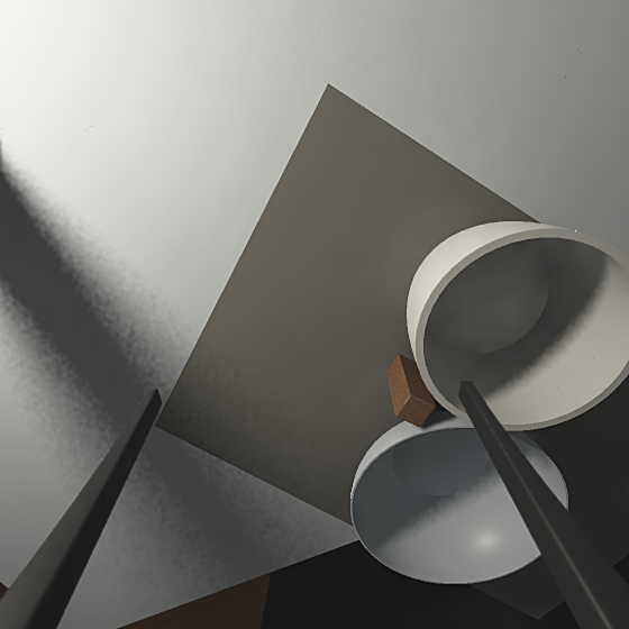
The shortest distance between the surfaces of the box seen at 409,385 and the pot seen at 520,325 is 0.010 m.
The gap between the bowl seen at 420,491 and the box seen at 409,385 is 0.004 m.
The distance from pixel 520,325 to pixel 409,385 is 0.100 m.
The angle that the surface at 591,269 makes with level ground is 86 degrees.
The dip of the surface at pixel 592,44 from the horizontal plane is 0 degrees.
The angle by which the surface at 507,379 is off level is 82 degrees.
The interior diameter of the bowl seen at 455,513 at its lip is 0.152 m.
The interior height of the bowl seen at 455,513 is 0.054 m.
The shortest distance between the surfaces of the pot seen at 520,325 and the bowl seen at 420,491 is 0.014 m.
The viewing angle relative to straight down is 21 degrees.
